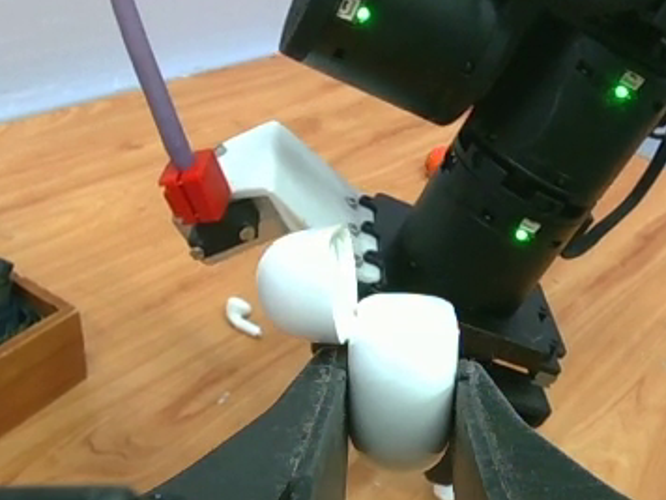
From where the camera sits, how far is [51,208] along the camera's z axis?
53.7 centimetres

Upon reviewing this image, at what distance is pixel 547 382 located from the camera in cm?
27.6

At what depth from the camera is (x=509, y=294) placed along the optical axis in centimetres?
26.2

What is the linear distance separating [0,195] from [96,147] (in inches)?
3.76

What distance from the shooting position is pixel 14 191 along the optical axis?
1.805 ft

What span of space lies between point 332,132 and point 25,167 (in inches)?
10.23

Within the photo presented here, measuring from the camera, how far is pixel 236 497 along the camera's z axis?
78 mm

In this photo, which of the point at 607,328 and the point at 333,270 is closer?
the point at 333,270

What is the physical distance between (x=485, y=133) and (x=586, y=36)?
46 mm

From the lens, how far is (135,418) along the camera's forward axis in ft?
1.274

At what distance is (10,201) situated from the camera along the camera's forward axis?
539mm

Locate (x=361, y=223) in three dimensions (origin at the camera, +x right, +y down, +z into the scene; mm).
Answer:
(12, -10, 288)

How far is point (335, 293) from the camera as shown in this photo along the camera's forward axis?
12.8 centimetres

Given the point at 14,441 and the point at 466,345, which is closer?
the point at 466,345

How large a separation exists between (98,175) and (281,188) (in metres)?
0.362

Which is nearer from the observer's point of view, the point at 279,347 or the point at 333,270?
the point at 333,270

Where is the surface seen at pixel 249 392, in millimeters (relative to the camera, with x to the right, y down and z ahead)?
(-46, 80, 412)
